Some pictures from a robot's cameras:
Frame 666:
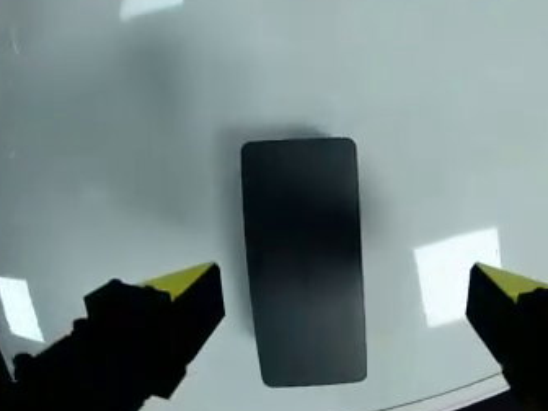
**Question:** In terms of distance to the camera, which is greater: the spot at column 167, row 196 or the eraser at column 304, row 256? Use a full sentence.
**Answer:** Between the spot at column 167, row 196 and the eraser at column 304, row 256, the one lying at greater depth is the spot at column 167, row 196.

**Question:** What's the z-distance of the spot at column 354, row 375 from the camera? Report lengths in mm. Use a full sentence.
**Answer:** Along the camera's viewing axis, the spot at column 354, row 375 is 137 mm out.

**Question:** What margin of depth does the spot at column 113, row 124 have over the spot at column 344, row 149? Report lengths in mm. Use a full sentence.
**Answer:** Measured from the camera, the spot at column 113, row 124 sits behind the spot at column 344, row 149 by 53 mm.

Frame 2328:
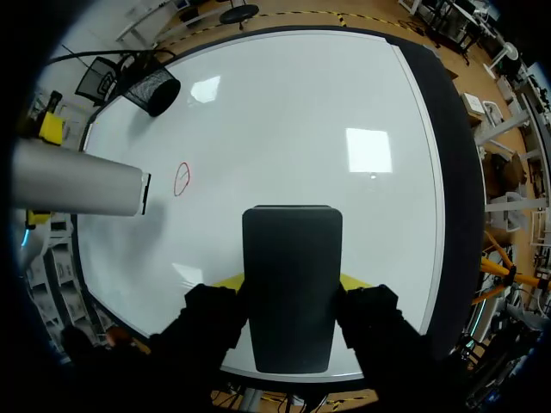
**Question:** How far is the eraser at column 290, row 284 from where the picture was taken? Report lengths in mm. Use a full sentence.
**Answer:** The eraser at column 290, row 284 has a depth from the camera of 87 mm.

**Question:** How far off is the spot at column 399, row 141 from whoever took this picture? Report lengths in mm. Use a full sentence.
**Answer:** The range from the camera to the spot at column 399, row 141 is 186 mm.

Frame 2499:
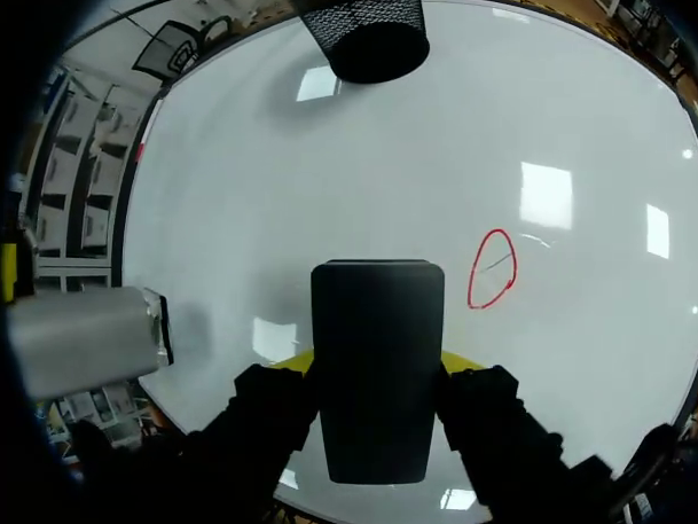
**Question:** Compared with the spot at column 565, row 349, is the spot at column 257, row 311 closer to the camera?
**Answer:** no

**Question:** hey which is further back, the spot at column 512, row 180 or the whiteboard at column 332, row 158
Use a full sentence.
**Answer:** Between the spot at column 512, row 180 and the whiteboard at column 332, row 158, the one lying at greater depth is the whiteboard at column 332, row 158.

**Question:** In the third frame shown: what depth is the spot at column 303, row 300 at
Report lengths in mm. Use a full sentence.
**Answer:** From the lens, the spot at column 303, row 300 is about 157 mm away.

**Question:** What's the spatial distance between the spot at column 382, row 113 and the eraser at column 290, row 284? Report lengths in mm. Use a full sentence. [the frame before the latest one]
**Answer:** The eraser at column 290, row 284 lies at a distance from the spot at column 382, row 113 of about 227 mm.

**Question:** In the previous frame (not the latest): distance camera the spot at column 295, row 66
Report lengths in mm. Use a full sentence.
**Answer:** The photo places the spot at column 295, row 66 at a depth of 207 mm.

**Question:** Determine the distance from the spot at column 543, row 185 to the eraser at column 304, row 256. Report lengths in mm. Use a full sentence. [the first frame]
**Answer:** The eraser at column 304, row 256 lies at a distance from the spot at column 543, row 185 of about 145 mm.

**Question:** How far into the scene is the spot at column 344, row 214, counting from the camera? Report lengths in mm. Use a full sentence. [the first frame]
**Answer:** The z-distance from the camera to the spot at column 344, row 214 is 136 mm.

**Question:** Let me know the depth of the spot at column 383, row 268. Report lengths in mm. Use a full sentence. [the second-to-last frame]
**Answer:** The distance from the camera to the spot at column 383, row 268 is 181 mm.

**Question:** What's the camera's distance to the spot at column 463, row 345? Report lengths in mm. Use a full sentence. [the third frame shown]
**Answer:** As far as I can tell, the spot at column 463, row 345 is 121 mm from the camera.

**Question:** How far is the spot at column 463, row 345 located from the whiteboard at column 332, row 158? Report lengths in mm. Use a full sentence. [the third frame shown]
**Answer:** The distance of the spot at column 463, row 345 from the whiteboard at column 332, row 158 is about 143 mm.

